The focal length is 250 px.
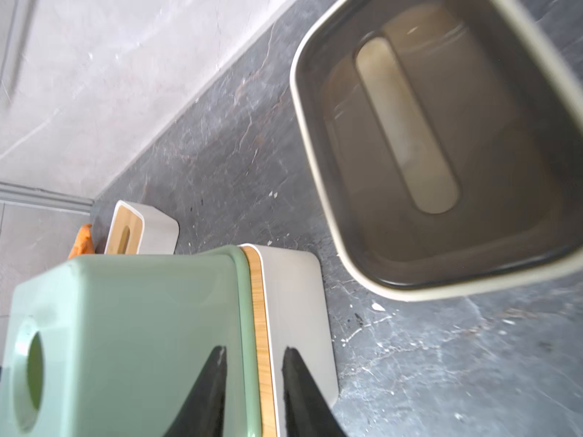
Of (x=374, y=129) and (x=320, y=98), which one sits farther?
(x=320, y=98)

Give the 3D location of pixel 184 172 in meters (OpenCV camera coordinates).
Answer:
(-0.180, -0.072, 0.388)

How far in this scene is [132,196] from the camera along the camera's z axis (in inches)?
19.15

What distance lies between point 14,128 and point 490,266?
0.692 metres

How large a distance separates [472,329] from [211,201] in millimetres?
300

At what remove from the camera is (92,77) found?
352mm

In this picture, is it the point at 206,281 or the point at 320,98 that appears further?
the point at 320,98

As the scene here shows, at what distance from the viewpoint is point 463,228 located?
0.440 ft

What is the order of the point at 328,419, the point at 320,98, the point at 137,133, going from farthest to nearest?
the point at 137,133 → the point at 320,98 → the point at 328,419

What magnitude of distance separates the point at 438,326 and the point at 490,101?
0.450 feet

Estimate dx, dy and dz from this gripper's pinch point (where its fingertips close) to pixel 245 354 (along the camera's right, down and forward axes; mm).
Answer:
(-17, 31, 60)

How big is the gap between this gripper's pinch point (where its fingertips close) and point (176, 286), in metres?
0.064

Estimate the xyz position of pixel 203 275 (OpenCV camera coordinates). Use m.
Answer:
(-0.055, 0.033, 0.145)

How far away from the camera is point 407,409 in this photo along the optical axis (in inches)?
7.62

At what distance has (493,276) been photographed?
0.124 meters

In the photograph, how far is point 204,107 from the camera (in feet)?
1.247

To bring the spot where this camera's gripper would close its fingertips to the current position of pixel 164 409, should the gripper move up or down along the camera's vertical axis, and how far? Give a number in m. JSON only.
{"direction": "down", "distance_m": 0.038}

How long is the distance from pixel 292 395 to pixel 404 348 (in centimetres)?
15.1

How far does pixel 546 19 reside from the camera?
184mm

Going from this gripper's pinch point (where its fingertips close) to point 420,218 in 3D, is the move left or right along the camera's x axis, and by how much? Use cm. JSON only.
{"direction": "right", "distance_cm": 8.2}

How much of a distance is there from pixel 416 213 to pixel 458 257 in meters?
0.028

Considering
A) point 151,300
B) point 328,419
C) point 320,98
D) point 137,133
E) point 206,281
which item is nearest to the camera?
point 328,419

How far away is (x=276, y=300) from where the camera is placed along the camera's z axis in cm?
16.6

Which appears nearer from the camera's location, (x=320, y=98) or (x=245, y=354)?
(x=245, y=354)

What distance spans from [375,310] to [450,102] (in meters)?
0.146

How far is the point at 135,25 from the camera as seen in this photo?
0.307 m

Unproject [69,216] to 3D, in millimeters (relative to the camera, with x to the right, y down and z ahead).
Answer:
(-661, -6, 641)
